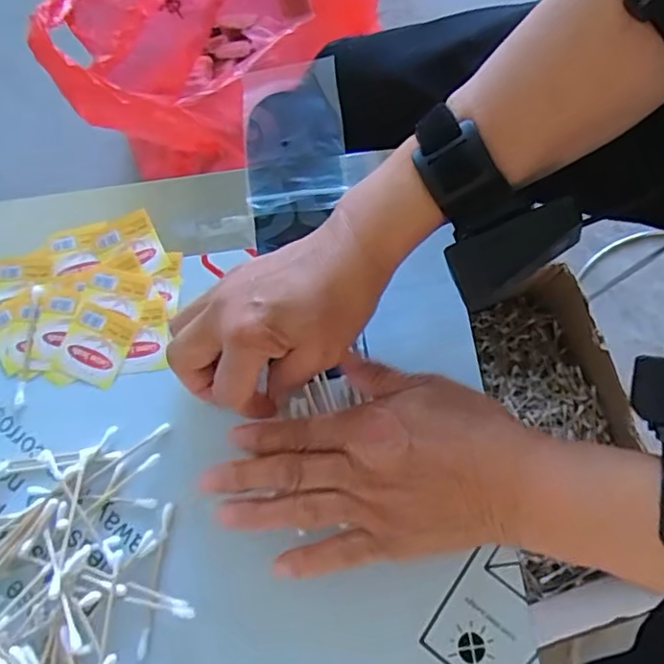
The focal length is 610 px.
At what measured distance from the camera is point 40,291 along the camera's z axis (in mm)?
394

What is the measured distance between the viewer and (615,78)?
0.262 m

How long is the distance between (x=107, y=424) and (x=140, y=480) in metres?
0.038

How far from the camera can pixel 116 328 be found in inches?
15.27

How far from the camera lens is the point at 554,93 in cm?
27.1

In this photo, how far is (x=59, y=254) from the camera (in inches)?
15.81

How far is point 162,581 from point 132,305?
0.510 ft

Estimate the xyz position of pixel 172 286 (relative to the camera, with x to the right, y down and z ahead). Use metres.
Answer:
(-0.099, -0.031, 0.392)

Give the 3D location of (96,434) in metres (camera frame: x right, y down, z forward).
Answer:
(-0.135, 0.055, 0.378)

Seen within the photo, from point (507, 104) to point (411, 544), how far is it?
0.225 m

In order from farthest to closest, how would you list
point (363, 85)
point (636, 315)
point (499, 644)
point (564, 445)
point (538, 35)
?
1. point (636, 315)
2. point (363, 85)
3. point (499, 644)
4. point (564, 445)
5. point (538, 35)

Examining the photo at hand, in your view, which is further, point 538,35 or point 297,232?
point 297,232

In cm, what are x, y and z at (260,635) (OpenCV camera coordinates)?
(-3.7, 16.2, 36.8)

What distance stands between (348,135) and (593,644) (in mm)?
427

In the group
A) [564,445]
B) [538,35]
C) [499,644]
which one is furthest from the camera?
[499,644]

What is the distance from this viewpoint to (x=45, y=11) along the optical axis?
595 mm

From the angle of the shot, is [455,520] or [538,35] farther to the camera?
[455,520]

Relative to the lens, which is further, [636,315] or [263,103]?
[636,315]

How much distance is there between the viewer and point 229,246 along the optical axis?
397 millimetres

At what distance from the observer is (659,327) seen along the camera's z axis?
0.814 metres

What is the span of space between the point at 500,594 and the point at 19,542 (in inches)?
10.23

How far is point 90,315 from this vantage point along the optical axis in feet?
1.276

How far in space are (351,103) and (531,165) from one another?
15.2 cm
